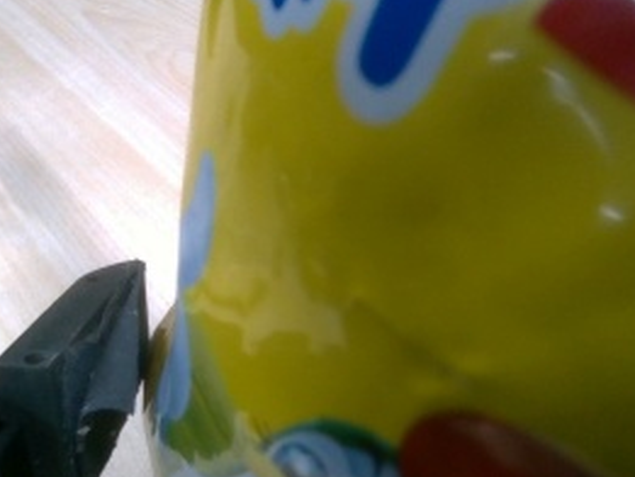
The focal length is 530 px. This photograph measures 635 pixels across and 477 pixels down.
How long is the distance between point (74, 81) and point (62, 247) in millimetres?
130

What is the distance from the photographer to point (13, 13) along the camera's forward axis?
0.328m

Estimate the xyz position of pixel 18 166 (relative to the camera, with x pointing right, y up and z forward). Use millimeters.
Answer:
(-121, 29, 206)

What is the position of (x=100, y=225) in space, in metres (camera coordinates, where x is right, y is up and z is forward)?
(-0.077, 0.005, 0.182)

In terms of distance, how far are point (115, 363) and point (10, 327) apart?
88 millimetres

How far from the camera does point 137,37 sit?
310 mm

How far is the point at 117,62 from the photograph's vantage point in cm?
28.4

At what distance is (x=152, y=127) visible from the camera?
23.5 centimetres

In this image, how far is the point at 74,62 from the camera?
11.07 inches

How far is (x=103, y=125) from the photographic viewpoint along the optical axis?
233 mm

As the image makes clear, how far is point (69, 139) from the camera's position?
22.2cm

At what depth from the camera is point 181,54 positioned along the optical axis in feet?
0.965

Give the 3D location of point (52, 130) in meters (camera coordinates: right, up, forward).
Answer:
(-0.118, 0.048, 0.228)

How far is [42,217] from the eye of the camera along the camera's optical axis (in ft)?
0.599
